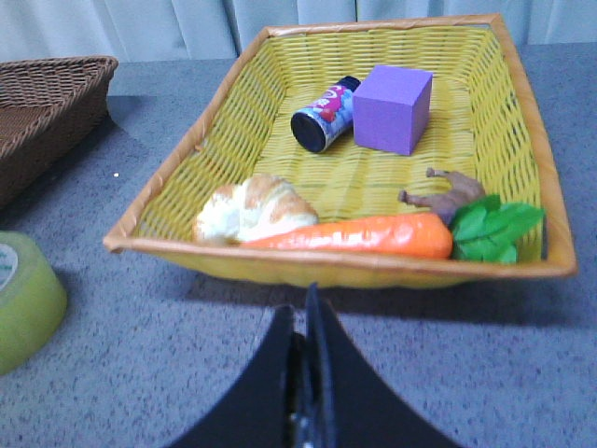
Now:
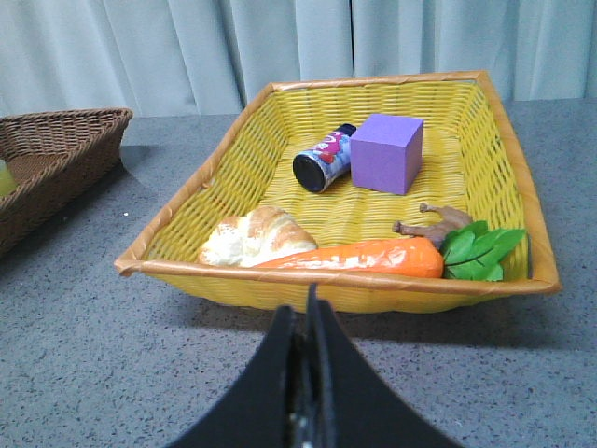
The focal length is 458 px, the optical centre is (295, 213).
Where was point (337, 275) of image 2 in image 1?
[339, 257]
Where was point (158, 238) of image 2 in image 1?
[149, 209]
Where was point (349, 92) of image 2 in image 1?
[351, 38]
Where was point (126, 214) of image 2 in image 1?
[116, 174]
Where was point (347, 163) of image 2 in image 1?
[349, 121]
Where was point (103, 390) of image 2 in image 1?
[99, 368]
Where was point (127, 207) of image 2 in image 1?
[117, 167]
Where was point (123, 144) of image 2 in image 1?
[110, 94]
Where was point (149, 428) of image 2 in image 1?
[148, 408]
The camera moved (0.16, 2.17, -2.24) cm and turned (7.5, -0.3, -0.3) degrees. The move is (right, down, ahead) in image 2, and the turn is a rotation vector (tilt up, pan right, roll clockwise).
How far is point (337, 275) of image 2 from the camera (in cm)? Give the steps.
In image 1: (339, 257)
Lens distortion: small
Without the rotation = (339, 257) rotated by (-7.5, 0.3, 0.3) degrees = (342, 319)
Shift in y = 319 - 275 = 44 px
Pixels from centre = 319 - 213 = 106 px
Depth = (focal length · move down - pixels from centre · move ahead) / shift = (458 · 2.17 - 106 · (-2.24)) / 44 = (993.86 - (-237.44)) / 44 = 1231.3 / 44 = 28.0 cm
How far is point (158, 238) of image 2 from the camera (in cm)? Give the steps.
In image 1: (149, 209)
Lens distortion: small
Without the rotation = (149, 209) rotated by (-7.5, 0.3, 0.3) degrees = (150, 268)
Shift in y = 268 - 238 = 30 px
Pixels from centre = 268 - 213 = 55 px
Depth = (focal length · move down - pixels from centre · move ahead) / shift = (458 · 2.17 - 55 · (-2.24)) / 30 = (993.86 - (-123.2)) / 30 = 1117.06 / 30 = 37.2 cm
